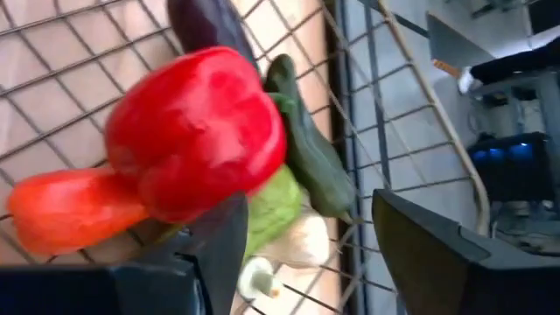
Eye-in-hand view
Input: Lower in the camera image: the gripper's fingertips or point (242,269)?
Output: point (242,269)
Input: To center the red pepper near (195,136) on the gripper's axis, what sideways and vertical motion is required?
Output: 4.6 cm to the left, 2.2 cm up
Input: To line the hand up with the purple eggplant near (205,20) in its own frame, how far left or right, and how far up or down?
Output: 5.4 cm to the left, 7.2 cm up
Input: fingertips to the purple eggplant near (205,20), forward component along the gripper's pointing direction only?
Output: 8.7 cm
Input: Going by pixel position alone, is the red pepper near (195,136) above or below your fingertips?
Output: above
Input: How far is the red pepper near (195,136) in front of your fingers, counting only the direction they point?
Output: 1.9 cm
